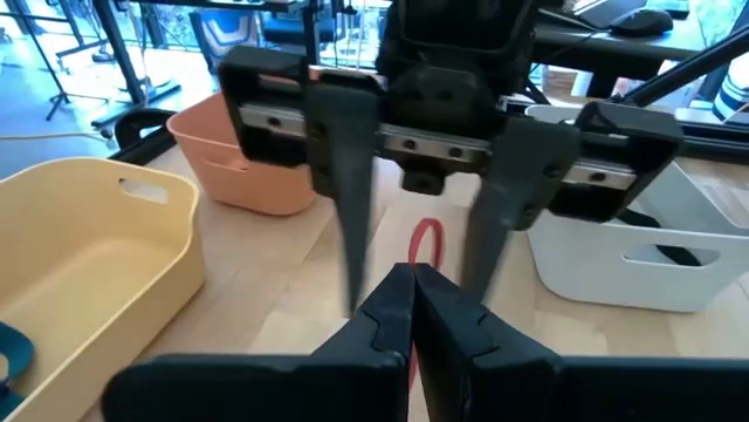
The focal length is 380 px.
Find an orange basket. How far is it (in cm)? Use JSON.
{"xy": [259, 186], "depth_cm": 33.3}
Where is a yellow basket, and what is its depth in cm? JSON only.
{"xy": [102, 253], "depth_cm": 31.5}
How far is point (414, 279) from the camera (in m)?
0.09
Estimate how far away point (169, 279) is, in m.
0.24
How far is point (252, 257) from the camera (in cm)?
31.7
